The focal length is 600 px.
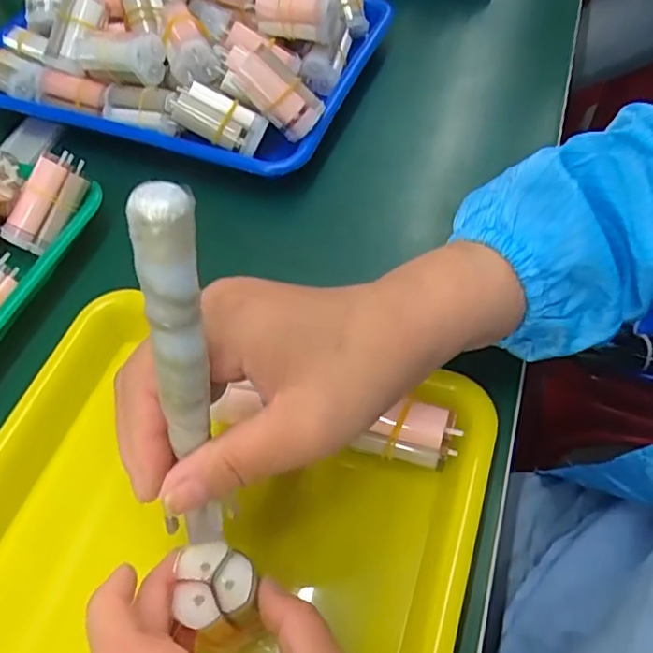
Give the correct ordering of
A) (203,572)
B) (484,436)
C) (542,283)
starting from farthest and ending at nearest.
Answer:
(484,436)
(542,283)
(203,572)

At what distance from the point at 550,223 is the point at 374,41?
0.338 metres

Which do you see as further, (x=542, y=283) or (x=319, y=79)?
(x=319, y=79)

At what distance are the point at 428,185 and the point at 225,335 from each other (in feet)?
1.038

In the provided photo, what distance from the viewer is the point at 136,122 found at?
462 millimetres

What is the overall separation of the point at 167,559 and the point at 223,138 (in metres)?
0.309

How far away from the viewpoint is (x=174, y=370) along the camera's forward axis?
18.9cm

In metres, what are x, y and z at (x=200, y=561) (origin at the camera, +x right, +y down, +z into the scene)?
(-0.052, 0.097, 0.245)

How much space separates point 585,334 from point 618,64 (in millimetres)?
886

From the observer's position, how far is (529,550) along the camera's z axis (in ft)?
1.400

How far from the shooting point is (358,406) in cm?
22.0

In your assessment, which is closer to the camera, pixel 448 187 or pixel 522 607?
pixel 522 607

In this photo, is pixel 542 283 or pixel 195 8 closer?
pixel 542 283

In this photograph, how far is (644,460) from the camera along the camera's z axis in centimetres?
31.6

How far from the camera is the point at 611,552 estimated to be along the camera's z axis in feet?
1.239

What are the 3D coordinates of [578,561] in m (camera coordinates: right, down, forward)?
(0.167, 0.156, 0.396)

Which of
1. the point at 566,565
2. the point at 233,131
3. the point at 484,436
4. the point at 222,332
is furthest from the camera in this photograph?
the point at 233,131

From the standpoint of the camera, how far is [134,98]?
464 millimetres

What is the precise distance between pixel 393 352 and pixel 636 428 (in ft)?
1.912

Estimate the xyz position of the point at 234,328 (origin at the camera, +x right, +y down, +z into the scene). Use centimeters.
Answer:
(-3.2, 0.1, 20.4)

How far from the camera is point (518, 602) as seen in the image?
40.8 centimetres

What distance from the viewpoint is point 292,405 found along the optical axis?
0.213 metres

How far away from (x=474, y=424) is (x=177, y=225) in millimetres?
217
